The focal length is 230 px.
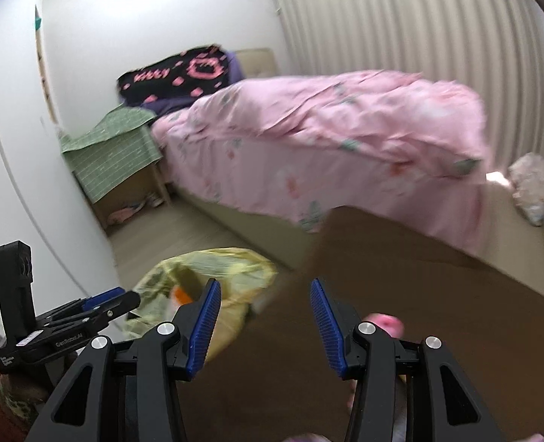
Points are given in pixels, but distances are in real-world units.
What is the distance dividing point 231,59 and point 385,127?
1.986 m

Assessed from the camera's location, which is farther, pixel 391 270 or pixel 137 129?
pixel 137 129

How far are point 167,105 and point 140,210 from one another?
88.3cm

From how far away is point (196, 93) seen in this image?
164.2cm

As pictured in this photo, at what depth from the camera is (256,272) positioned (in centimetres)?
34.9

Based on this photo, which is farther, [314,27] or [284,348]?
[314,27]

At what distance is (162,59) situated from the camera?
57.92 inches

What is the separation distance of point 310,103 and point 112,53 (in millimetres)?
1809

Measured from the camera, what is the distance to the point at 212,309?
9.9 centimetres

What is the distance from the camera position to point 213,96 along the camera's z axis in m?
0.781

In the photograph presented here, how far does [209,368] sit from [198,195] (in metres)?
1.186

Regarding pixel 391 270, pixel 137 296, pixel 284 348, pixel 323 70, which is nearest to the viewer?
pixel 137 296

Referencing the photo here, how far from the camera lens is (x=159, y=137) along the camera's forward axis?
4.409 feet

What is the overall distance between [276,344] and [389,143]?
0.391 metres

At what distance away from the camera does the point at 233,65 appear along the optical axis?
1.782 meters

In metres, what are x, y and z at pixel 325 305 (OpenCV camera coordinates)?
(0.023, 0.036, 0.095)

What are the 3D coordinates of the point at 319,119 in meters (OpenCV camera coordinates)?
(0.118, -0.250, 0.530)

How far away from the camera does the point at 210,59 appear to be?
1.659m

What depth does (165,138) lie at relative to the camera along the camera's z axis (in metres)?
1.334

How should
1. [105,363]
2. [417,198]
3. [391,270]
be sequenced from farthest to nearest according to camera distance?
[417,198], [391,270], [105,363]

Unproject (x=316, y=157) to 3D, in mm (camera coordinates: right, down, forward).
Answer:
(108, -151, 538)

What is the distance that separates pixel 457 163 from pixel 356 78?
33.11 inches
